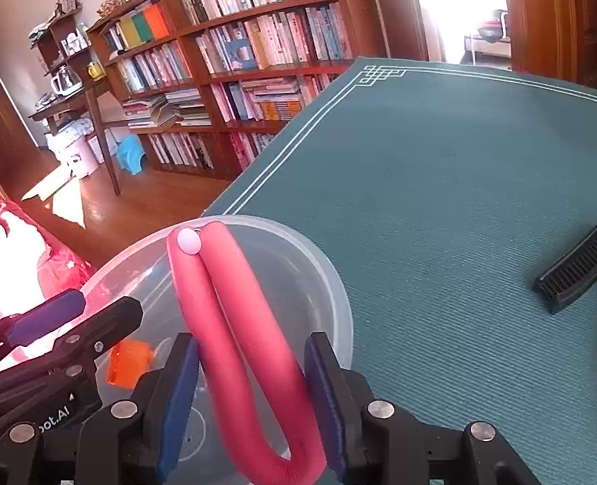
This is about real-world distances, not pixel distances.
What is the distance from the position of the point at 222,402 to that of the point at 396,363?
0.374 feet

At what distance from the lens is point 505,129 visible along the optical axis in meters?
0.312

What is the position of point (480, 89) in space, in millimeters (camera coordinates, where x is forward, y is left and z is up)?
(384, -245, 198)

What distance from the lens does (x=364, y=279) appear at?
0.758 feet

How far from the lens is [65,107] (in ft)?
6.180

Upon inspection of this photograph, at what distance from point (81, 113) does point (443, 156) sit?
9.838 feet

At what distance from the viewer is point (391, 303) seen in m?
0.212

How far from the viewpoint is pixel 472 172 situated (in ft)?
0.916

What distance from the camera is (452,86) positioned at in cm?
40.4

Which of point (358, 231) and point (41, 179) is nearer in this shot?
point (358, 231)

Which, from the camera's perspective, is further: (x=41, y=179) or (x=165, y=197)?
(x=41, y=179)

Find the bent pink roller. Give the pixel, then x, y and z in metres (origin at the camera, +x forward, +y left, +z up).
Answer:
[237, 328], at (0.112, 0.020, -0.029)

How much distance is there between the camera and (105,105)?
199.5cm

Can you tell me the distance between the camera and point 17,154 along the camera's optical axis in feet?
10.892

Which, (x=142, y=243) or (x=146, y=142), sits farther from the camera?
(x=146, y=142)

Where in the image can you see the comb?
(579, 266)

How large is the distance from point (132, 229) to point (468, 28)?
2870 mm

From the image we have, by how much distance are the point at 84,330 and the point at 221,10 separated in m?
1.428

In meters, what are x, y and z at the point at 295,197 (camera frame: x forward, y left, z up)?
(0.315, 0.002, 0.040)
